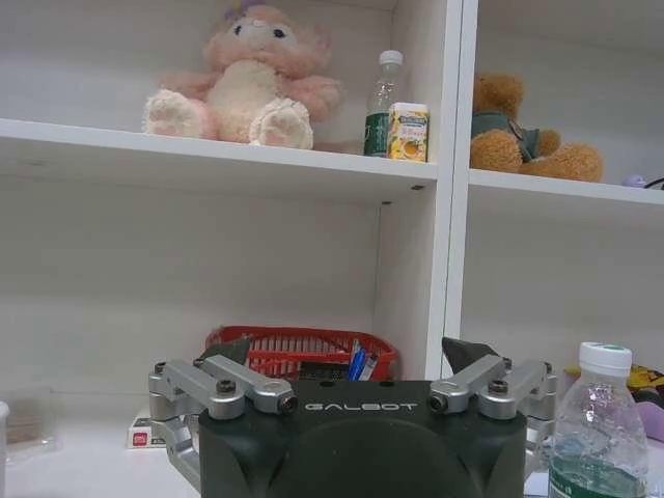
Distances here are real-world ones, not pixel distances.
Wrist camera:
distance the point at (439, 155) to the point at (139, 360): 534 millimetres
closest between the point at (333, 113) and the point at (282, 302): the point at (333, 113)
closest to lens, the point at (439, 155) or the point at (63, 280): the point at (439, 155)
3D distance between the point at (273, 77) and the point at (333, 113): 96 millimetres
spatial distance the point at (63, 280) to the point at (198, 343): 227 millimetres
depth at the point at (139, 360): 632 millimetres
foreground pick, the point at (198, 343) vs the point at (273, 77): the point at (273, 77)
